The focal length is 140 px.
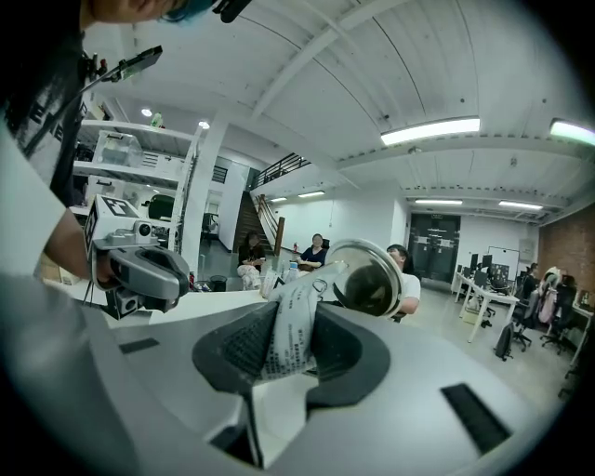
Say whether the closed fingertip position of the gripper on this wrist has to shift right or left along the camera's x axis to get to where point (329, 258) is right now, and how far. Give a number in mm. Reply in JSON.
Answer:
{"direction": "right", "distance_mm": 59}

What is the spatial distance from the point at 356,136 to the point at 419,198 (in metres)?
3.06

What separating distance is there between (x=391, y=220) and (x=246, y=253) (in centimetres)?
326.7

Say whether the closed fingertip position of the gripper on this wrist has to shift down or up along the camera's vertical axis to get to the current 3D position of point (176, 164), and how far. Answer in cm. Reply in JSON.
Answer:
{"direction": "up", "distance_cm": 78.5}

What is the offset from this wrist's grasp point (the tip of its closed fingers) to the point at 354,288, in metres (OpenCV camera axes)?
(0.096, 0.030, 0.094)

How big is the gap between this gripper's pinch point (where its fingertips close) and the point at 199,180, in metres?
1.93

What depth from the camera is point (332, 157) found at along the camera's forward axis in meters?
2.83

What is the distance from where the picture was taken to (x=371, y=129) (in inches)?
68.30

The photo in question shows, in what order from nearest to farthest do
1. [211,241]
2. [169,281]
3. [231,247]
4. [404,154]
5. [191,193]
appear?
[169,281] < [191,193] < [404,154] < [231,247] < [211,241]

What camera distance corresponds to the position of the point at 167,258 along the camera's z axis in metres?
0.14

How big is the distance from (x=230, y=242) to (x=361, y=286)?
405.1 cm

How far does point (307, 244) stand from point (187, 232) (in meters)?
4.03

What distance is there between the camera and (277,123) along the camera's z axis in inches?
78.47

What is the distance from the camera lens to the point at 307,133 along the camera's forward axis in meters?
2.19

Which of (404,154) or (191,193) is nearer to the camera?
(191,193)

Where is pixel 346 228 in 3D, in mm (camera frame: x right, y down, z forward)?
(1442, -206, 3954)

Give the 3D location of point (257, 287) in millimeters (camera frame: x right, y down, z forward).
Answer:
(-551, 729, 1841)

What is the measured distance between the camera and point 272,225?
518.6 cm

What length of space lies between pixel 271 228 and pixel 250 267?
130.84 inches

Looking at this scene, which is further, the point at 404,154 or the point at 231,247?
the point at 231,247

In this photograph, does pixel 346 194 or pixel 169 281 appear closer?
pixel 169 281

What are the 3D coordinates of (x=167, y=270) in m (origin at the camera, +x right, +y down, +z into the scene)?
(-0.142, 0.038, 0.120)

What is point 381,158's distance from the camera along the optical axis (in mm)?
2118

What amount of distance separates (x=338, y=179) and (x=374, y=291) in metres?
4.17

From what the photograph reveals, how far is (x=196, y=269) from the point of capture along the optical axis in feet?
5.05

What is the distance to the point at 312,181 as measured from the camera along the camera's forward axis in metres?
4.30

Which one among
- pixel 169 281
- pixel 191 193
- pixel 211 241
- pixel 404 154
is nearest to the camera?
pixel 169 281
